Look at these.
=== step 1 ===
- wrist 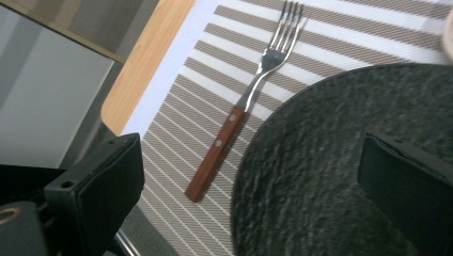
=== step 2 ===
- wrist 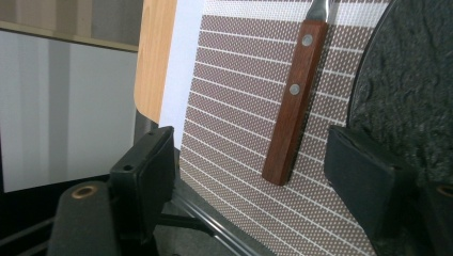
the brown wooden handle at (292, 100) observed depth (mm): 134
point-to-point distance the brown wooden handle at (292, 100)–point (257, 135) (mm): 41
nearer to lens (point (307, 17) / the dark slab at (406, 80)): dark slab at (406, 80)
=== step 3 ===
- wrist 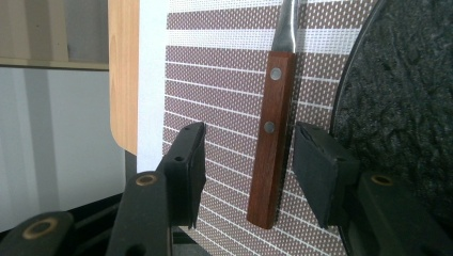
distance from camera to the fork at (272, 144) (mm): 121
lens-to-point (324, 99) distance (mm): 113
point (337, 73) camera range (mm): 107
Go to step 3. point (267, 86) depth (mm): 117
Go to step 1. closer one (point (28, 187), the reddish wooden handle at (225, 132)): reddish wooden handle at (225, 132)
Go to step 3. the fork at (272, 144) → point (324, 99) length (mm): 33
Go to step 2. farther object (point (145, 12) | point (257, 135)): point (145, 12)
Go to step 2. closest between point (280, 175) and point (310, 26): point (310, 26)
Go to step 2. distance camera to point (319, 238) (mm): 141
